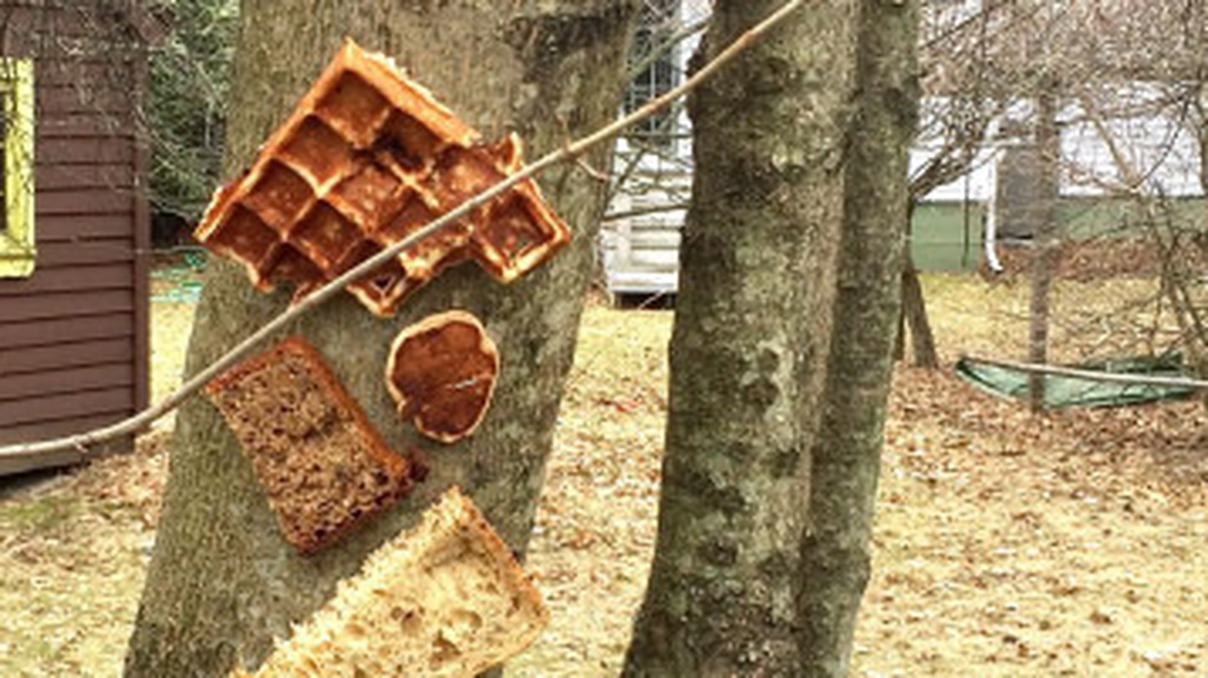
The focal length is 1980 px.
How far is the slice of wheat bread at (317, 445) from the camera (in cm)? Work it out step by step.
Edge pixels: (256, 354), (369, 524)
Real size: about 13.7 cm
Size in the image = sqrt((369 - 256)^2 + (524 - 354)^2) = 204 px
Distance = focal length * real size / size in the image = 1980 * 13.7 / 204 = 133.0 cm
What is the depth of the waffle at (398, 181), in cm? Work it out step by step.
Edge pixels: (306, 90), (536, 268)
Real size: about 19.3 cm
Size in the image = sqrt((536 - 306)^2 + (268 - 90)^2) = 291 px
Distance = focal length * real size / size in the image = 1980 * 19.3 / 291 = 131.3 cm
